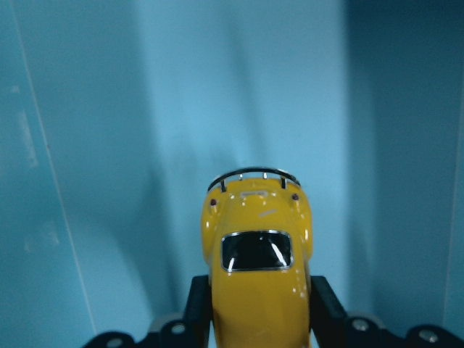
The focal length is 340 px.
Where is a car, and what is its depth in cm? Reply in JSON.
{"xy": [257, 219], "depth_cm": 13.1}
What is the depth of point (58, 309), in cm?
20.7
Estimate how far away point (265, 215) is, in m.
0.133
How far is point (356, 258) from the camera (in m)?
0.201
